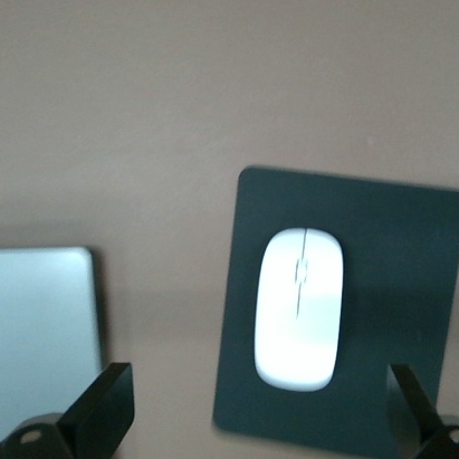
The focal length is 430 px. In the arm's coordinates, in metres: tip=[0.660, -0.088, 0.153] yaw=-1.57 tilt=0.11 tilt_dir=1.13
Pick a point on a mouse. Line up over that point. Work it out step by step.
Mouse: at (297, 319)
Spot straight below the gripper: (292, 306)
Error right in the picture: about 0.003 m
Error up in the picture: about -0.009 m
Picture right, in the arm's axes = (cos(yaw), sin(yaw)) = (cos(-1.57), sin(-1.57)) = (0.001, -1.000)
Picture up, in the arm's axes = (-sin(yaw), cos(yaw)) = (1.000, 0.001)
Move = error right * picture right + error up * picture up = 0.003 * (0.001, -1.000) + (-0.009) * (1.000, 0.001) = (-0.009, -0.003) m
Goal = tip + move = (0.660, -0.088) + (-0.009, -0.003) = (0.651, -0.091) m
Length of the move = sqrt((-0.009)^2 + (-0.003)^2) = 0.009 m
Lined up already (within 0.02 m)? 0.009 < 0.02, so yes
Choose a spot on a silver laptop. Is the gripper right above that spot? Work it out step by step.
Silver laptop: at (13, 344)
Spot straight below the gripper: (292, 306)
Error right in the picture: about -0.221 m
Error up in the picture: about -0.035 m
Picture right, in the arm's axes = (cos(yaw), sin(yaw)) = (cos(-1.57), sin(-1.57)) = (0.001, -1.000)
Picture up, in the arm's axes = (-sin(yaw), cos(yaw)) = (1.000, 0.001)
Move = error right * picture right + error up * picture up = -0.221 * (0.001, -1.000) + (-0.035) * (1.000, 0.001) = (-0.035, 0.221) m
Goal = tip + move = (0.660, -0.088) + (-0.035, 0.221) = (0.625, 0.133) m
Length of the move = sqrt((-0.035)^2 + 0.221^2) = 0.224 m
Lined up (within 0.02 m)? 0.224 >= 0.02, so no
